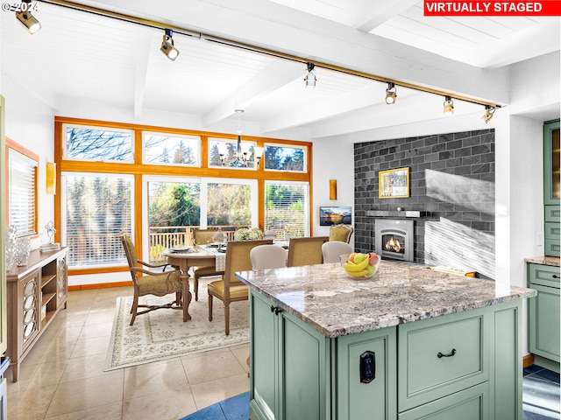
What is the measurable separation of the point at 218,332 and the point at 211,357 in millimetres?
545

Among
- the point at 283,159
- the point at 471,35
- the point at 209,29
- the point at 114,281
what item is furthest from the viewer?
the point at 283,159

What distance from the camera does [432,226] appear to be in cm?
567

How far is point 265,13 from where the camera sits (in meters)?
2.11

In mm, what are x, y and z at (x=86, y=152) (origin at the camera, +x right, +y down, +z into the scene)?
(-3229, -955, 5477)

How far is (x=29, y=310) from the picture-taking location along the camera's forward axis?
115 inches

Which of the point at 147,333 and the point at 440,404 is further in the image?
the point at 147,333

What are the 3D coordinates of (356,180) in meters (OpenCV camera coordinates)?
(1.71, -0.66, 7.41)

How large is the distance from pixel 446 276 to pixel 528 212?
166 cm

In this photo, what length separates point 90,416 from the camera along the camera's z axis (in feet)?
7.04

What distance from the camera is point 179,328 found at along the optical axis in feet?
11.9

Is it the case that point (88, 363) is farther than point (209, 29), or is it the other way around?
point (88, 363)

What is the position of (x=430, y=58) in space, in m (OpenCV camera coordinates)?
(1.25, -1.27, 2.74)

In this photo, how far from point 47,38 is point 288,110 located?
140 inches

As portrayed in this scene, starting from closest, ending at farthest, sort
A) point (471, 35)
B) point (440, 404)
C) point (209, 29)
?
point (440, 404) < point (209, 29) < point (471, 35)

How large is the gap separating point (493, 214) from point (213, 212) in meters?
4.66

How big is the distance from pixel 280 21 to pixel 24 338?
3.27 m

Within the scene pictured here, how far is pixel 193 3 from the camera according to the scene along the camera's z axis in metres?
1.91

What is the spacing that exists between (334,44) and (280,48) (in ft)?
1.46

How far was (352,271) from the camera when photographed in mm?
2008

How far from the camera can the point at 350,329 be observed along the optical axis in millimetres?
1208

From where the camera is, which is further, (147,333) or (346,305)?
(147,333)

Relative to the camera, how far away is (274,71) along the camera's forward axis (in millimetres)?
3781
